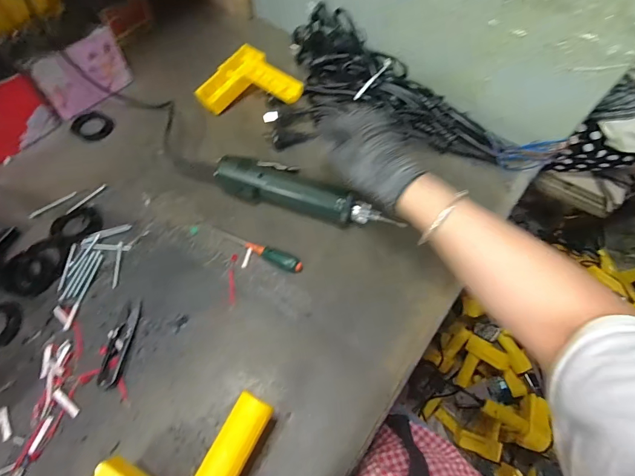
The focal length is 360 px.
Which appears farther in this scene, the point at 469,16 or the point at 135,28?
the point at 135,28

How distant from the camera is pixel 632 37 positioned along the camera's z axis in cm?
38.8

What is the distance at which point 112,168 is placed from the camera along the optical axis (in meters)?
0.500

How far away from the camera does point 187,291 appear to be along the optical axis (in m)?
0.417

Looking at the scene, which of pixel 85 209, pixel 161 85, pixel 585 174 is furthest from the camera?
pixel 585 174

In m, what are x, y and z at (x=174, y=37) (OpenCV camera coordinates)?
(-0.262, -0.369, 0.658)

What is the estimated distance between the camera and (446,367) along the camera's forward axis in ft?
3.288

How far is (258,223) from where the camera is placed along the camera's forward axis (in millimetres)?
473

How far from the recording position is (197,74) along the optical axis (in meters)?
0.612

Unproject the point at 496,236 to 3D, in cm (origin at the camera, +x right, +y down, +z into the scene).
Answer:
(16.8, -0.1, 33.6)

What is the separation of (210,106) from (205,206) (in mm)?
184

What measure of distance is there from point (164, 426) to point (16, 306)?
0.224 metres

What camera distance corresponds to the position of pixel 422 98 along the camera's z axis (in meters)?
0.555

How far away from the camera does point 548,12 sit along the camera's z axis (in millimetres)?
419

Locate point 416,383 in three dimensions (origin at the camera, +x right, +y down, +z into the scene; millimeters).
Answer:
(285, 419, 1030)

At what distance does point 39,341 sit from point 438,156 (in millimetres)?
567

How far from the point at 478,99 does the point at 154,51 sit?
548 mm

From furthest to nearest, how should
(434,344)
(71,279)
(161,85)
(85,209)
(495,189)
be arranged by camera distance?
(434,344) > (161,85) > (495,189) > (85,209) > (71,279)

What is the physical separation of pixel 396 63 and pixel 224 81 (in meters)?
0.278

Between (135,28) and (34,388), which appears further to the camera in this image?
(135,28)

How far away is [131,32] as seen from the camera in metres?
0.650

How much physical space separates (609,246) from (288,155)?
1.391 metres

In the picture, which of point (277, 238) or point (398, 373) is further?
point (277, 238)
